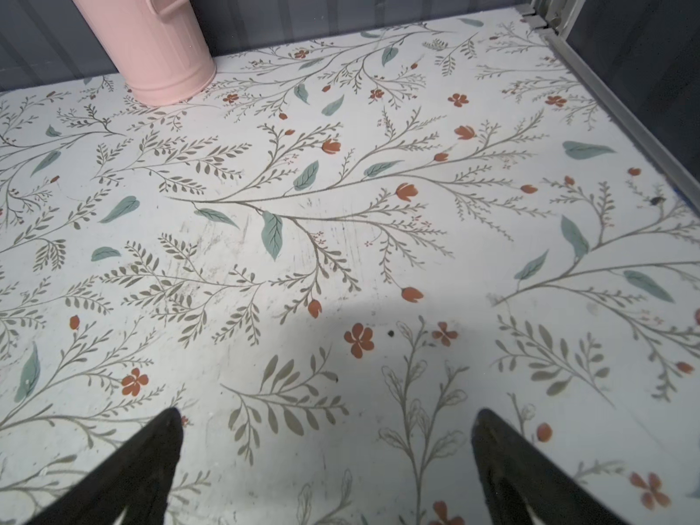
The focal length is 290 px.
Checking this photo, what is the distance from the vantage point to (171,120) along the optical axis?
27.0cm

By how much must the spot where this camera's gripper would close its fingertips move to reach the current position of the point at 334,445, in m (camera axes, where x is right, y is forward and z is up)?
(-0.002, 0.047, -0.033)

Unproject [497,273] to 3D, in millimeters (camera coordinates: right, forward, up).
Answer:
(87, 182, -6)

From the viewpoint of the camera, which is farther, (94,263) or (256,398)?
(94,263)

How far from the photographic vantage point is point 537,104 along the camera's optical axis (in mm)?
249

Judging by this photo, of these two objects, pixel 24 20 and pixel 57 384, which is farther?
pixel 24 20

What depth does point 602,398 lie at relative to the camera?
14.9cm

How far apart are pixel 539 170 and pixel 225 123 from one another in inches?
10.26

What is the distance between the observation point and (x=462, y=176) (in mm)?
218

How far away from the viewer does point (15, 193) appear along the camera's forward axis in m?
0.235

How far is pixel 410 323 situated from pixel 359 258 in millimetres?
49

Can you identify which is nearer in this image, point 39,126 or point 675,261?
point 675,261

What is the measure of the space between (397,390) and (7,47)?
50.5 cm

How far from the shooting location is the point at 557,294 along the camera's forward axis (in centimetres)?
17.4

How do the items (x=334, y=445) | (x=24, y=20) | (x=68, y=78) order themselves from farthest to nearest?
1. (x=68, y=78)
2. (x=24, y=20)
3. (x=334, y=445)

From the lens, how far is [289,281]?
185 mm

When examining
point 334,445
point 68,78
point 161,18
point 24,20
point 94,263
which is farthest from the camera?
point 68,78

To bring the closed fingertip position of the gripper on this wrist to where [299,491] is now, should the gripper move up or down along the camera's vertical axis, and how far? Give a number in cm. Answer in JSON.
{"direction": "down", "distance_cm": 4.8}

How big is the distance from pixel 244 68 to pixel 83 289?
251mm

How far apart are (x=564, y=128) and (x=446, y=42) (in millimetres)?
147

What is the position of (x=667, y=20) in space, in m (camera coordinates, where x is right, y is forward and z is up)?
(0.215, 0.212, 0.153)

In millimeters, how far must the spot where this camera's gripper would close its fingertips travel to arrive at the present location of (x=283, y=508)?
69

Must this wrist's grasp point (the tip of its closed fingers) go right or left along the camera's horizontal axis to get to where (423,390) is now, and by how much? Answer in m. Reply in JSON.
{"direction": "right", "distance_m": 0.043}

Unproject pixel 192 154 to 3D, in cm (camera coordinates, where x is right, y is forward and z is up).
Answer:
(-13.8, 24.6, 8.8)

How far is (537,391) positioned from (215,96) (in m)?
0.339

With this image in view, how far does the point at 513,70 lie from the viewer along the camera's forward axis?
0.273 meters

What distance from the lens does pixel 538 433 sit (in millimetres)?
143
